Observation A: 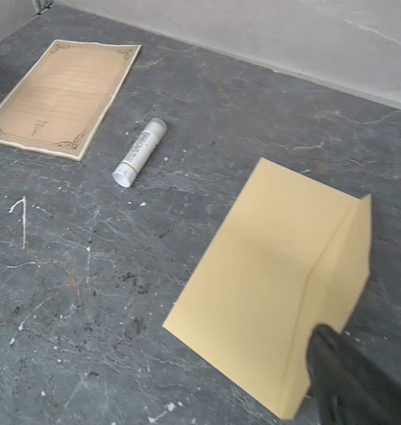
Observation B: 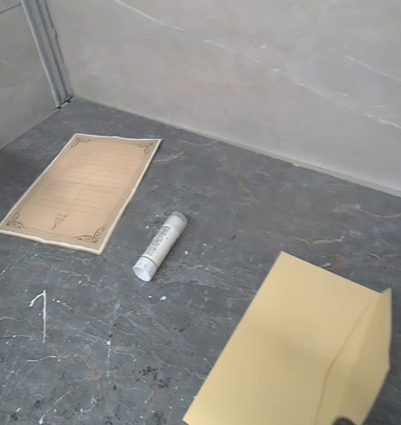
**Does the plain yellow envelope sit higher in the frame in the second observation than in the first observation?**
no

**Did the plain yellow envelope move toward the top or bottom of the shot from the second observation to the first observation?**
top

